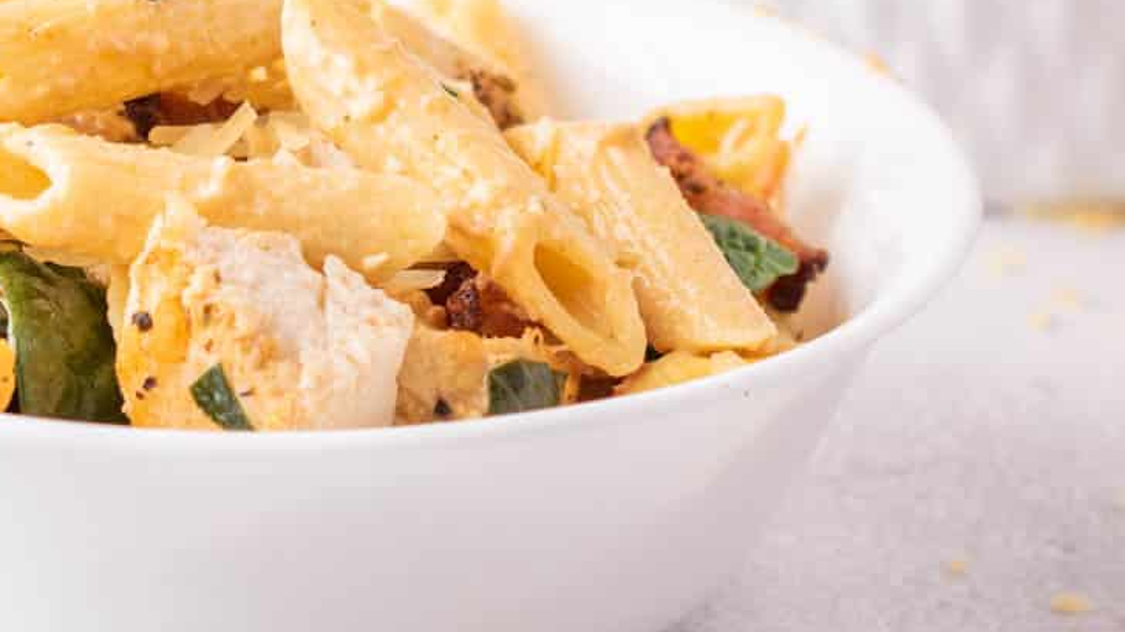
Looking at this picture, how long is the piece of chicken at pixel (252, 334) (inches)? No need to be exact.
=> It comes to about 1 inch.
